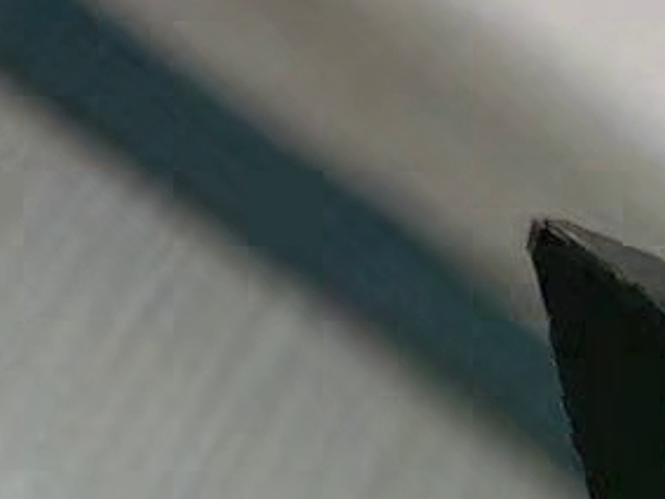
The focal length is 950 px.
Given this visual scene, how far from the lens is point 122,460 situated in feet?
2.547

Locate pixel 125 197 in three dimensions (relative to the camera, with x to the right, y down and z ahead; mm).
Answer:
(-185, -46, 837)

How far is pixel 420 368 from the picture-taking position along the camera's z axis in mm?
831

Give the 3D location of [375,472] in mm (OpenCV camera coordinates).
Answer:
(34, 194, 895)

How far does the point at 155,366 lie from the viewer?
0.817 meters

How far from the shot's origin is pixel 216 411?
83.8 cm

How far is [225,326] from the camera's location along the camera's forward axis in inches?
34.04

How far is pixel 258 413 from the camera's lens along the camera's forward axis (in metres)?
0.858

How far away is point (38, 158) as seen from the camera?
822mm

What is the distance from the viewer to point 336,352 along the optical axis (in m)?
0.910

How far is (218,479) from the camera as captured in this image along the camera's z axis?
0.819m
